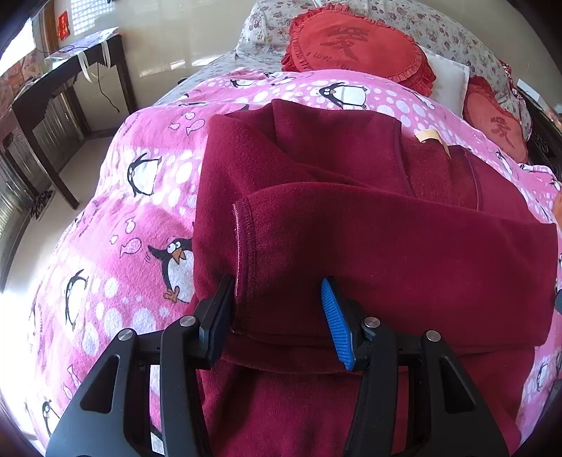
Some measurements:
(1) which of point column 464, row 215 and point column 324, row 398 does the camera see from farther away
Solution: Point column 464, row 215 is further away.
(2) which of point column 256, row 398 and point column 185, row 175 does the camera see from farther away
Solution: Point column 185, row 175 is further away.
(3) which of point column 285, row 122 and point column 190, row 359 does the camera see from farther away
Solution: Point column 285, row 122 is further away.
